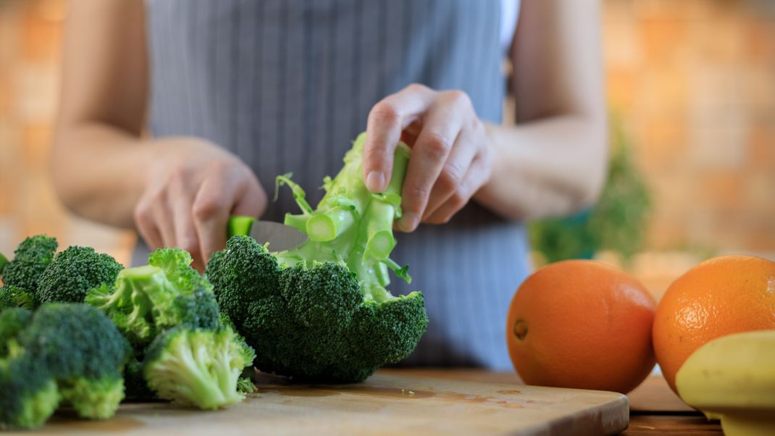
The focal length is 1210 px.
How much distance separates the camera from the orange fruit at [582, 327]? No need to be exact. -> Maybe 75cm.
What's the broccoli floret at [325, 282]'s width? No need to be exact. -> I'd estimate 13cm.
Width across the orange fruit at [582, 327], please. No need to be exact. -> The orange fruit at [582, 327]: about 8cm.
